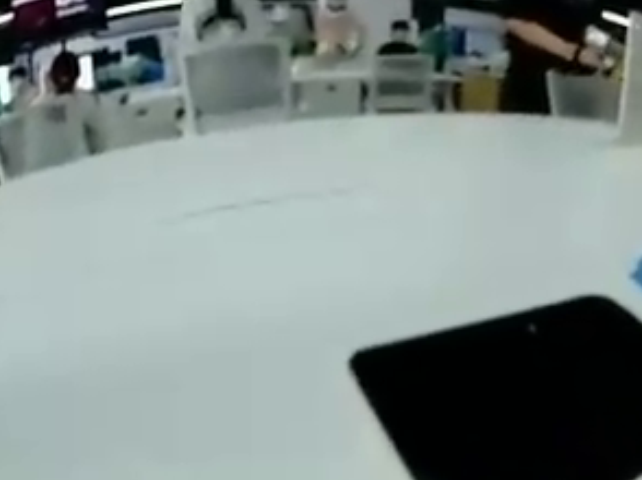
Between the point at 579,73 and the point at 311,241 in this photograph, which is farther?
the point at 579,73

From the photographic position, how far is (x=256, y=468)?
0.697ft

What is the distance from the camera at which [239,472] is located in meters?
0.210

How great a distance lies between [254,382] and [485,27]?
6.068 meters

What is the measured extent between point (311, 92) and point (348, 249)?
2.619 meters

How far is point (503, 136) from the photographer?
3.383 feet

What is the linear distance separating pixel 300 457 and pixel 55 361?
0.212 m

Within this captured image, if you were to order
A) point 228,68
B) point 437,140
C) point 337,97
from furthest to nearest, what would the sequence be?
point 337,97 → point 228,68 → point 437,140

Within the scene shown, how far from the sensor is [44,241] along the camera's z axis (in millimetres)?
541

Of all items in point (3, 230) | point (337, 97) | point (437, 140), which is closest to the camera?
point (3, 230)

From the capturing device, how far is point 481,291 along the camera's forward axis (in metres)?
0.361

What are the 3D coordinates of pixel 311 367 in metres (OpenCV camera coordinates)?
(-0.007, 0.080, 0.285)

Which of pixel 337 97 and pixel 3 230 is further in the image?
pixel 337 97

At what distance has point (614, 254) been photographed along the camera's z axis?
422 mm

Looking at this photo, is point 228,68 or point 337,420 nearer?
point 337,420

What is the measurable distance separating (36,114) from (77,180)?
4.004ft

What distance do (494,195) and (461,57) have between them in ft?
17.326

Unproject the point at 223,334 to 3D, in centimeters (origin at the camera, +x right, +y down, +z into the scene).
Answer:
(-7.1, 6.6, 32.3)

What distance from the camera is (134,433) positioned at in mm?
236

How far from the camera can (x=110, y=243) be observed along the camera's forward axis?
505mm

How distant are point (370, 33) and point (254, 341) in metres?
6.017

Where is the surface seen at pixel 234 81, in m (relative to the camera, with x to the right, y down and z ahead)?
(-0.357, -0.646, 1.788)

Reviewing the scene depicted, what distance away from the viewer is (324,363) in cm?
28.8
